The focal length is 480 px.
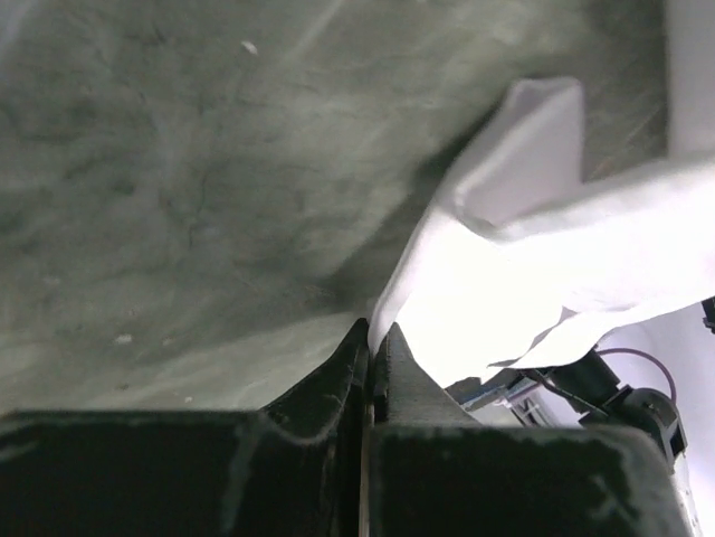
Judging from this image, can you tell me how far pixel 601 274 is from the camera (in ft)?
0.516

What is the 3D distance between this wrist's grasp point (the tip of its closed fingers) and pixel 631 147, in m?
0.119

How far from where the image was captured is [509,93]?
10.8 cm

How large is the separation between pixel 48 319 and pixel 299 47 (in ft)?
0.212

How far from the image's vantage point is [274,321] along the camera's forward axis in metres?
0.134

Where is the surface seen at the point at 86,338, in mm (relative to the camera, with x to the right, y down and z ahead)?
(-53, 14, 99)

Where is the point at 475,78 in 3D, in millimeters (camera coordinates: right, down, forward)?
(24, -39, 98)

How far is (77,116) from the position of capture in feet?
0.211

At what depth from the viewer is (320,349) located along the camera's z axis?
0.167 meters

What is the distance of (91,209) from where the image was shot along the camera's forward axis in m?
0.076

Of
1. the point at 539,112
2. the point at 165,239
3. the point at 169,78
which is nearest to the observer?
the point at 169,78

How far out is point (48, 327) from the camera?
0.091m

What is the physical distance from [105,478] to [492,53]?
0.309ft

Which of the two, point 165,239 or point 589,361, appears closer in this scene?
point 165,239

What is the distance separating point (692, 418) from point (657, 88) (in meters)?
0.763

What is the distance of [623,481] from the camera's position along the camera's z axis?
0.030m

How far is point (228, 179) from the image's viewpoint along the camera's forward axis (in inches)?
3.37

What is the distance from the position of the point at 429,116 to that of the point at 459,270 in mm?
60

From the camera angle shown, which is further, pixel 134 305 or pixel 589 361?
pixel 589 361

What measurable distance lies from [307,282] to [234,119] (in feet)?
0.190

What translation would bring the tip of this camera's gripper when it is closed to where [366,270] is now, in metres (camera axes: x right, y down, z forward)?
(-0.004, -0.018, -0.010)

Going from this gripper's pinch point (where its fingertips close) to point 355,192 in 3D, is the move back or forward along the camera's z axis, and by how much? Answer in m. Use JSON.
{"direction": "back", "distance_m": 0.041}

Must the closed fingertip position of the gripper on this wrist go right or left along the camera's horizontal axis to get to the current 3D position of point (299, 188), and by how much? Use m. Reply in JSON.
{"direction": "left", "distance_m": 0.018}

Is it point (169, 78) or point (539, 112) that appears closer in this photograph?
point (169, 78)

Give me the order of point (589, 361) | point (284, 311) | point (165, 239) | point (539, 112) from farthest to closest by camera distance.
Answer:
point (589, 361) → point (284, 311) → point (539, 112) → point (165, 239)

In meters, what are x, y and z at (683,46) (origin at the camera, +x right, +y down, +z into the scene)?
(0.082, -0.056, 0.114)

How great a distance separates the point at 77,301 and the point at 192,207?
2.7 centimetres
